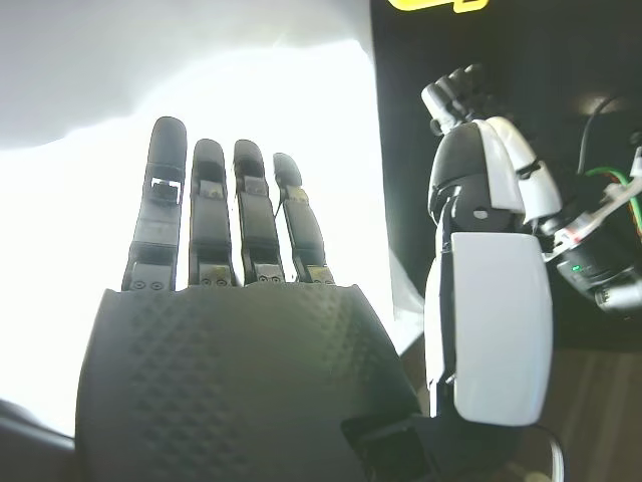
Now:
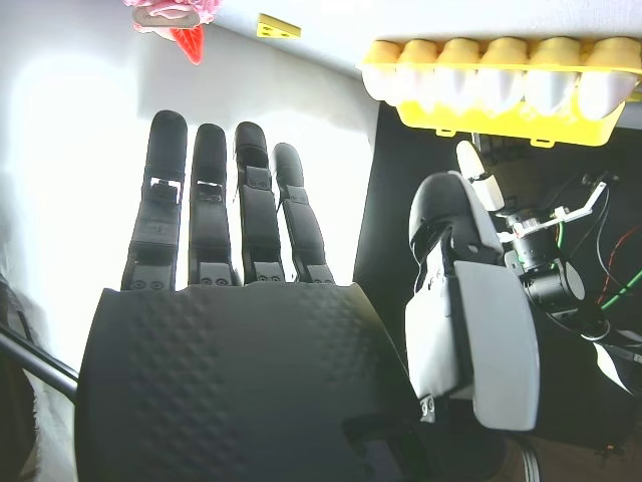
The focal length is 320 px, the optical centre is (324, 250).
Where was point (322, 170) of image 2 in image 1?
[310, 128]
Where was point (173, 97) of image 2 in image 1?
[52, 120]
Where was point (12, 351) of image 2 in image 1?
[32, 440]
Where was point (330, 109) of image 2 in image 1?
[296, 36]
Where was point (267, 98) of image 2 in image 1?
[191, 61]
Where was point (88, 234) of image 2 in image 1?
[37, 322]
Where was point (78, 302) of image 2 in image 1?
[66, 387]
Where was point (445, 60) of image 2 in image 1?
out of view
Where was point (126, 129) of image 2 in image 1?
[14, 188]
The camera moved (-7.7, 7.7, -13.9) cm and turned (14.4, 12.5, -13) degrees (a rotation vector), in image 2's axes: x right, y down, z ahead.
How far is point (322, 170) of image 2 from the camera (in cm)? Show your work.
Match in image 1: (310, 128)
Lens distortion: small
Without the rotation = (310, 128) rotated by (-14.4, -12.5, 13) degrees = (260, 204)
Parallax in x = 260 - 322 = -62 px
Pixels from centre = 260 - 324 = -64 px
Depth = (focal length * move right - pixels from centre * move ahead) / parallax = (320 * (-7.7) - (-64) * (-13.9)) / (-62) = (-2464 - 889.6) / (-62) = -3353.6 / (-62) = 54.1 cm
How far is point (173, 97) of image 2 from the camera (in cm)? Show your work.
Match in image 1: (52, 120)
Lens distortion: too large to triangulate
Estimated depth ~ 36.5 cm
